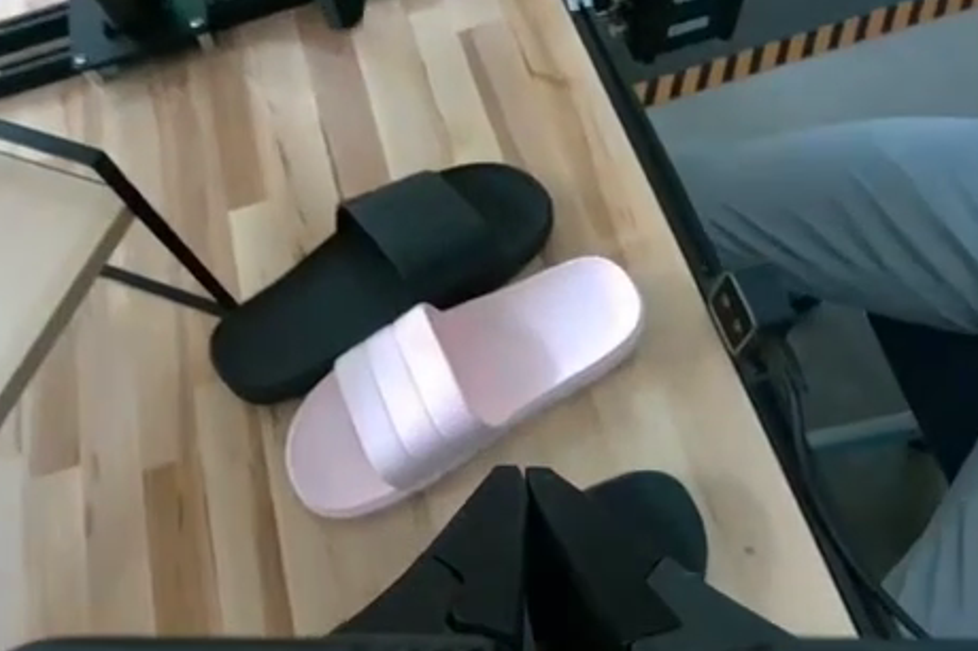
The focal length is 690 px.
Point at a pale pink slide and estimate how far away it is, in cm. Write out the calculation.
Location: (473, 364)
Edges: (291, 477), (621, 270)
Apparent span = √((621 − 291)² + (477 − 270)²) = 390 px
Actual span ≈ 25.0 cm
Distance = focal length × actual span / apparent span = 690 × 25.0 / 390 = 44.2 cm
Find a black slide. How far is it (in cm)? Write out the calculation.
Location: (445, 230)
Edges: (213, 359), (536, 182)
Apparent span = √((536 − 213)² + (359 − 182)²) = 368 px
Actual span ≈ 25.4 cm
Distance = focal length × actual span / apparent span = 690 × 25.4 / 368 = 47.6 cm
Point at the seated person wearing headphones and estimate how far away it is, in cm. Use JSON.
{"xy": [955, 224], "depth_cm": 61.9}
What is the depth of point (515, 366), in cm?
44.6
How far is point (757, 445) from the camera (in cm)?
43.3
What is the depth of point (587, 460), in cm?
44.3
